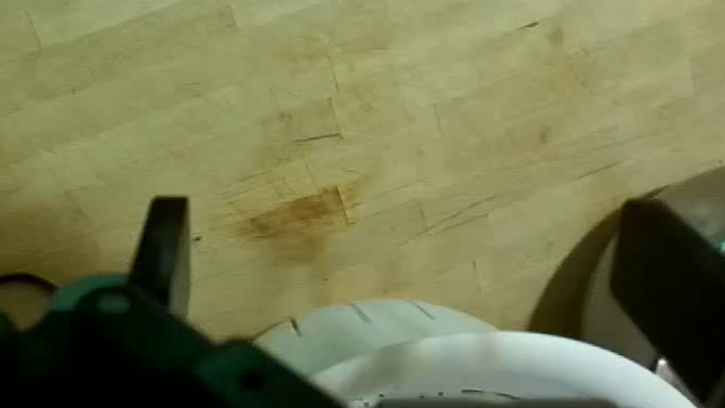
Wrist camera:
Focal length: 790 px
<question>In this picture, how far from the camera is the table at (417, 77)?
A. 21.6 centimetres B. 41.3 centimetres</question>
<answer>B</answer>
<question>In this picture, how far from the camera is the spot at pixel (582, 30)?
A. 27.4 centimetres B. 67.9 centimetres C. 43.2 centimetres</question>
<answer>C</answer>
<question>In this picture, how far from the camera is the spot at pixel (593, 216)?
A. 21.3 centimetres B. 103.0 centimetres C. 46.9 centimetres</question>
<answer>C</answer>
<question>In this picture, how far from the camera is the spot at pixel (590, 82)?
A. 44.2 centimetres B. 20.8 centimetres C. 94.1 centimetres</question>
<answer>A</answer>
